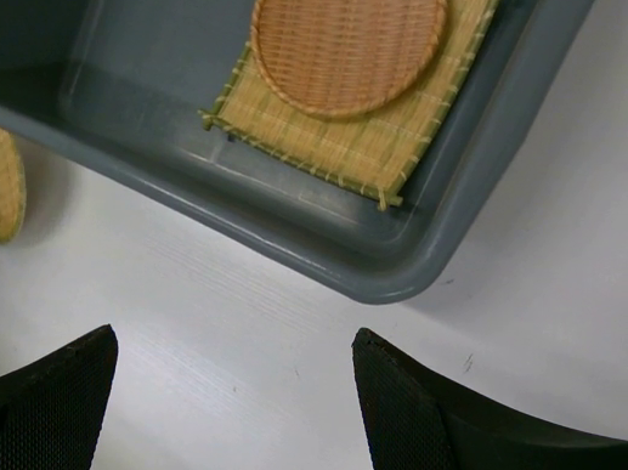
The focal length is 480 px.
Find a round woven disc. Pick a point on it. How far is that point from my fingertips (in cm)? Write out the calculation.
Where the fingertips would meet: pixel (233, 336), depth ≈ 14.9 cm
Round woven disc: pixel (337, 52), depth ≈ 44.2 cm
Ahead = object depth − fingertip depth = 44.2 − 14.9 = 29.3 cm
Right of the fingertips ≈ 8.5 cm
Down from the fingertips ≈ -22.6 cm
Distance = √(ahead² + right² + down²) = √(29.3² + 8.5² + (-22.6)²) = 38.0 cm
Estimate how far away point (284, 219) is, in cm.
47.1
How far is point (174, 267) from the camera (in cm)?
53.5
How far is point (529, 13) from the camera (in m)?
0.401
